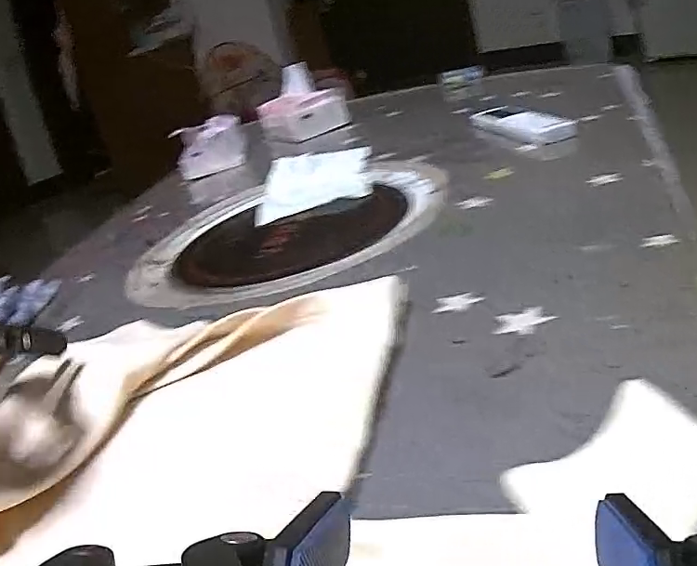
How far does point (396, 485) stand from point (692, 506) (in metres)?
0.132

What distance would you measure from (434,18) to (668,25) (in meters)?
1.667

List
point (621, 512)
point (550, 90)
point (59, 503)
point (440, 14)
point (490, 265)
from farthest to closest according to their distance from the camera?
point (440, 14)
point (550, 90)
point (490, 265)
point (59, 503)
point (621, 512)

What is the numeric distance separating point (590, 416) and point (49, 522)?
283mm

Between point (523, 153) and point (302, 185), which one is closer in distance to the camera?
point (523, 153)

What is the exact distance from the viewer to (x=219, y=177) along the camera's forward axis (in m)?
0.927

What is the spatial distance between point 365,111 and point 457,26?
13.377 feet

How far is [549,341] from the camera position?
1.206 ft

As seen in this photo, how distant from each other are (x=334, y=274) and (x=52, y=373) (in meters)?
0.222

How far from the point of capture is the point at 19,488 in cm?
34.8

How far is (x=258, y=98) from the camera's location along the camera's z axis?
416.3 cm

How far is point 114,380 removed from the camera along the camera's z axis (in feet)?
1.381

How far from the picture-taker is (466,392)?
348 mm

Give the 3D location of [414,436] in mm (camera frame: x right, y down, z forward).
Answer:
(31, 74, 328)

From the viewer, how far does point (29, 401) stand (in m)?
0.426

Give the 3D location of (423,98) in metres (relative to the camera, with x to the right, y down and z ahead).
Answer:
(0.111, -0.291, 1.057)

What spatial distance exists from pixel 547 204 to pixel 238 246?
0.294 meters

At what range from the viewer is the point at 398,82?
4.892 m

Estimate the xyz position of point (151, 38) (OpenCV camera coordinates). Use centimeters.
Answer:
(-128.5, -153.6, 406.4)

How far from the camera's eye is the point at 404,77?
16.247 ft

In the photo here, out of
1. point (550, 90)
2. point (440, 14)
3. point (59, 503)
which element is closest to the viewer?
point (59, 503)

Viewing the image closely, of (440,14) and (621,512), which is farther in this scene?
(440,14)

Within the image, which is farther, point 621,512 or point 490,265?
point 490,265
